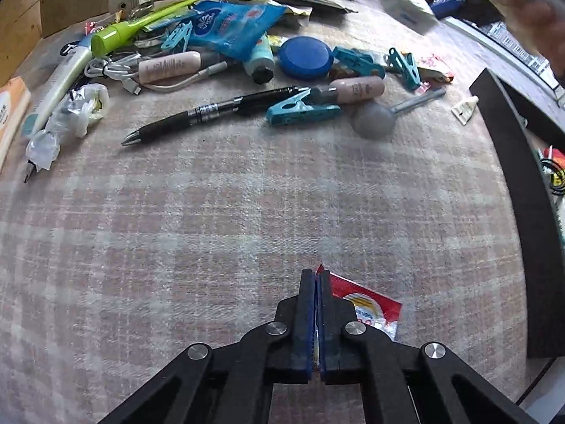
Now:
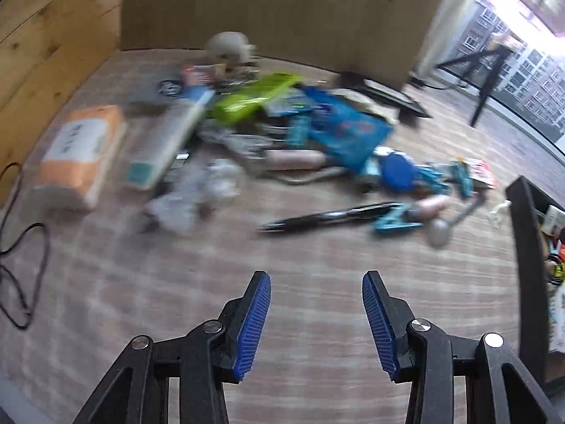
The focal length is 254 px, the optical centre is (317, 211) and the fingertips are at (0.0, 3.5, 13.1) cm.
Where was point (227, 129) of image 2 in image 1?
[108, 59]
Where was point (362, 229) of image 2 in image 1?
[252, 122]
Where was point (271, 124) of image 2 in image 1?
[145, 40]
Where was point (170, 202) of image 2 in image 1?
[37, 139]
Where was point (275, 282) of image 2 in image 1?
[131, 202]
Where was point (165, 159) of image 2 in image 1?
[50, 104]
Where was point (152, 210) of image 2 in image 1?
[27, 152]
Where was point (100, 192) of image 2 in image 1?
[3, 158]
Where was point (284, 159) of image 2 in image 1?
[155, 67]
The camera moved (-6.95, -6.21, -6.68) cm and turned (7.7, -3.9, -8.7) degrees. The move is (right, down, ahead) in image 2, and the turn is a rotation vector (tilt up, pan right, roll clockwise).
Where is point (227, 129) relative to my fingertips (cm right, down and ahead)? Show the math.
In image 1: (108, 59)
Lens distortion: too large to triangulate
Estimated depth ≈ 23.6 cm
Right of the camera ≈ -9.0 cm
Down from the camera ≈ -8.3 cm
From the fingertips = (right, down, depth) − fingertips = (-9.0, -8.3, 23.6) − (0.0, 3.5, 13.1) = (-9.0, -11.8, 10.5) cm
Between the fingers? no
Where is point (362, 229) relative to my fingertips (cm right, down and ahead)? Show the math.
In image 1: (252, 122)
Lens distortion: small
Corrected for the turn = (252, 122) rotated by (-7.7, 3.9, 8.7) degrees = (283, 153)
Disparity in x = 283 − 362 = -79 px
Pixels from centre = 283 − 317 = -34 px
Depth = (focal length × move right − pixels from centre × move ahead) ÷ disparity = (254 × (-6.95) − (-34) × (-6.68)) ÷ (-79) = (-1765.3 − 227.12) ÷ (-79) = -1992.42 ÷ (-79) = 25.2 cm
Right of the camera = (x − centre x) × depth ÷ focal length = (362 − 317) × 25.2 ÷ 254 = 4.5 cm
Down from the camera = (y − centre y) × depth ÷ focal length = (229 − 211) × 25.2 ÷ 254 = 1.8 cm
From the fingertips = (right, down, depth) − fingertips = (4.5, 1.8, 25.2) − (0.0, 3.5, 13.1) = (4.5, -1.7, 12.1) cm
Between the fingers? no
